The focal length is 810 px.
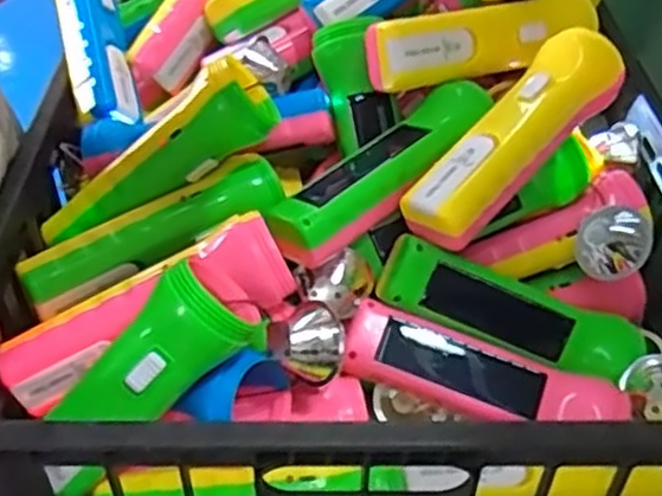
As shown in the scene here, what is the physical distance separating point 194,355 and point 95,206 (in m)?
0.14

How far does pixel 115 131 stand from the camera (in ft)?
1.69

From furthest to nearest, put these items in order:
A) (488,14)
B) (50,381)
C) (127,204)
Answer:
(488,14), (127,204), (50,381)

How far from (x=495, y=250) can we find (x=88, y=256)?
243mm

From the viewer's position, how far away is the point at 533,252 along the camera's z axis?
50.3 centimetres

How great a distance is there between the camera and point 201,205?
469mm

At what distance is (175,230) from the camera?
46.0 cm

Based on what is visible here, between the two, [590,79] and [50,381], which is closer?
[50,381]

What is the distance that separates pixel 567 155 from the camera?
49.3 centimetres

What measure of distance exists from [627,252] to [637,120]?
0.355ft

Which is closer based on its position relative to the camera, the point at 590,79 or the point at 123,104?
the point at 590,79

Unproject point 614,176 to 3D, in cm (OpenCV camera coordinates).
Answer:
(17.8, -4.5, 52.1)

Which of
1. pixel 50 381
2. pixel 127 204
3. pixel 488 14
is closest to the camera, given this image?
pixel 50 381

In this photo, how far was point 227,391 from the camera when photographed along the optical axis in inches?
15.63

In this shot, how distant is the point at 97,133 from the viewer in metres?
0.52

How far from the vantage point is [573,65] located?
1.561ft

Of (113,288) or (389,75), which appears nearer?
(113,288)

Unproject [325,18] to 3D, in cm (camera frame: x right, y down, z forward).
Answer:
(-0.4, -14.4, 51.2)

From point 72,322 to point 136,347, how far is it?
0.06 m

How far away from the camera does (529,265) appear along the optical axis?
19.93 inches

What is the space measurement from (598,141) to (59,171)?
358 millimetres

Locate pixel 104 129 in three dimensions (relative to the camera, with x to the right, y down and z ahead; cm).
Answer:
(-14.5, -7.6, 51.7)

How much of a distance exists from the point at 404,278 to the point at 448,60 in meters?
0.14
